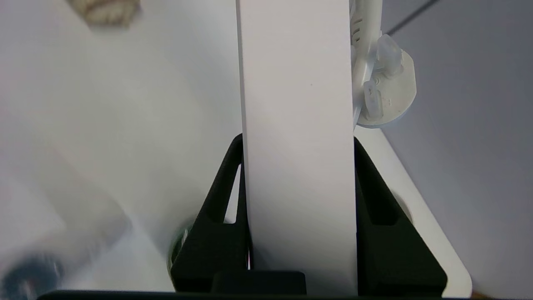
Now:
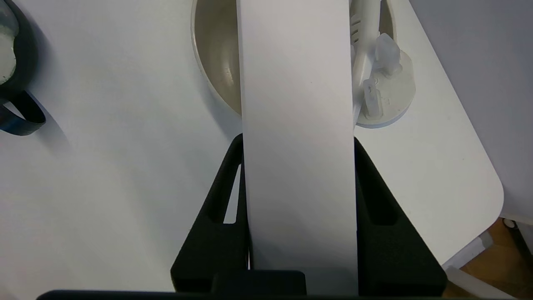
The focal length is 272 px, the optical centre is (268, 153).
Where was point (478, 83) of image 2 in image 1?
[446, 217]
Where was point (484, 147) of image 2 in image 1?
[453, 248]
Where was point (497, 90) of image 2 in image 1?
[456, 223]
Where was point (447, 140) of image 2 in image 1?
[432, 247]
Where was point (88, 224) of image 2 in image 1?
out of view
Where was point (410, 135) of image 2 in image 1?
hidden
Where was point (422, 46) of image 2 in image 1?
[412, 193]
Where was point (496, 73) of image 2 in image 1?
[454, 216]
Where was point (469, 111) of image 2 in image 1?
[442, 228]
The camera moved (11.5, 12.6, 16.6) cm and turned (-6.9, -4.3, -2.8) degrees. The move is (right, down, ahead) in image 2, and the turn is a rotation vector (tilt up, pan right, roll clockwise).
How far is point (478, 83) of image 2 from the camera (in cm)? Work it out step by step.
In image 1: (446, 217)
Lens distortion: small
With the camera's turn undone = (446, 217) rotated by (6.9, 4.3, 2.8) degrees = (469, 195)
Shift in y = 195 - 83 = 112 px
Pixels from centre = 195 - 153 = 42 px
Depth = (focal length * move down - pixels from centre * move ahead) / shift = (272 * 12.6 - 42 * 16.6) / 112 = (3427.2 - 697.2) / 112 = 2730 / 112 = 24.4 cm
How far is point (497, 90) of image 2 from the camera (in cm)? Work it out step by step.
In image 1: (456, 223)
Lens distortion: small
With the camera's turn undone = (456, 223) rotated by (6.9, 4.3, 2.8) degrees = (479, 202)
Shift in y = 202 - 90 = 112 px
Pixels from centre = 202 - 153 = 49 px
Depth = (focal length * move down - pixels from centre * move ahead) / shift = (272 * 12.6 - 49 * 16.6) / 112 = (3427.2 - 813.4) / 112 = 2613.8 / 112 = 23.3 cm
